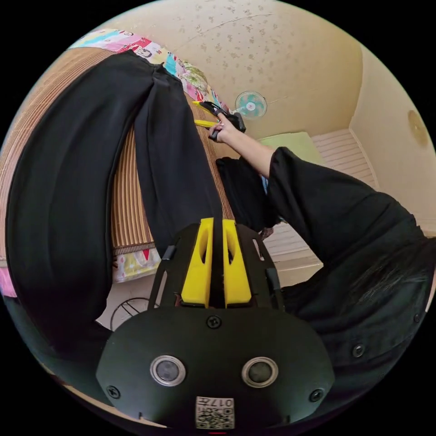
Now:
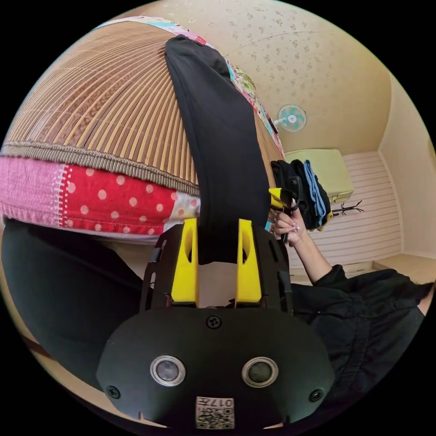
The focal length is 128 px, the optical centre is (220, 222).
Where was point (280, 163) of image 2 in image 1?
[225, 160]
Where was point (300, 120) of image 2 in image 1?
[260, 107]
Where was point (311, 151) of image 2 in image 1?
[276, 137]
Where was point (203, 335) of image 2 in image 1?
on the gripper
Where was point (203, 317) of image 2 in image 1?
on the gripper
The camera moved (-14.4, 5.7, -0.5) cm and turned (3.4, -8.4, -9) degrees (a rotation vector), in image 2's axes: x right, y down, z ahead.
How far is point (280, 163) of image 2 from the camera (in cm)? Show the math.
Match in image 1: (225, 160)
Lens distortion: too large to triangulate
Estimated depth ≈ 49.3 cm
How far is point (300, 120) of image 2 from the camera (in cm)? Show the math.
Match in image 1: (260, 107)
Lens distortion: too large to triangulate
Estimated depth ≈ 91.5 cm
